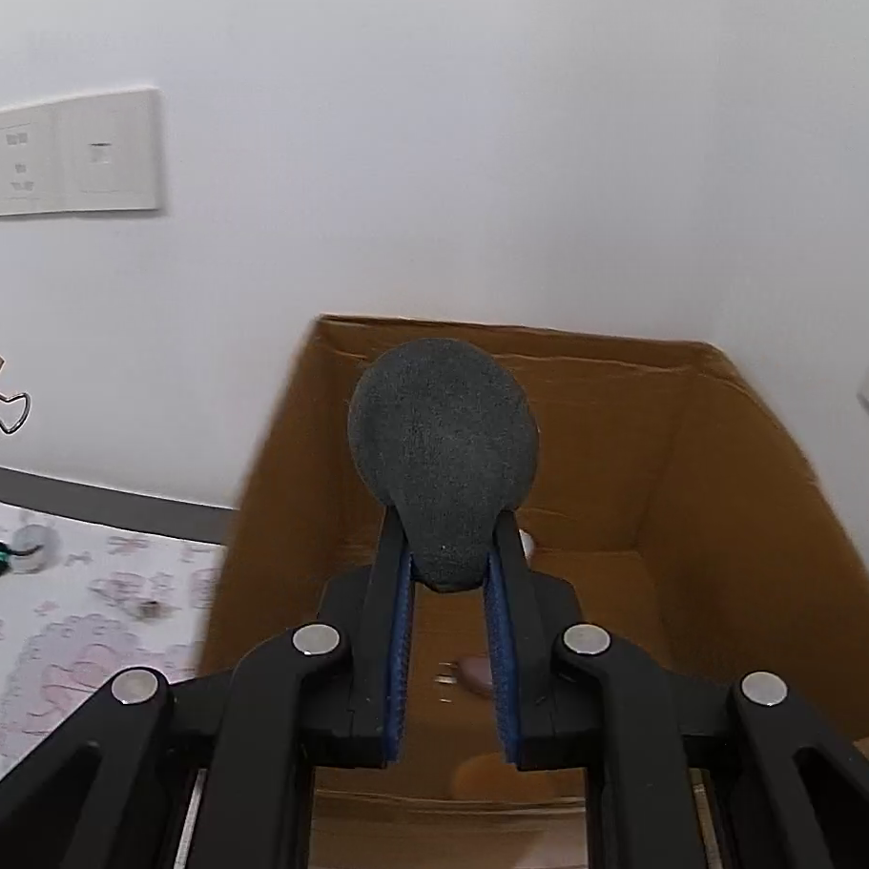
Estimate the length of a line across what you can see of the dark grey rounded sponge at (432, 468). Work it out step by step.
Physical size ≈ 3.7 cm
Edges: (378, 499), (531, 413)
Size in pixels = √((531 - 378)² + (499 - 413)²) = 176 px
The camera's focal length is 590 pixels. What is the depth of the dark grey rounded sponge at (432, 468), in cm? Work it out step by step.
Distance from the camera = focal length · physical size / size in pixels = 590 · 3.7 / 176 = 12.4 cm
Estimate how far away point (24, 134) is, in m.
0.332
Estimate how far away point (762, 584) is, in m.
0.290
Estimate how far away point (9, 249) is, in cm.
38.8
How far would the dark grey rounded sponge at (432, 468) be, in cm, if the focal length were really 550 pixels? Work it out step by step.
Distance from the camera = focal length · physical size / size in pixels = 550 · 3.7 / 176 = 11.6 cm
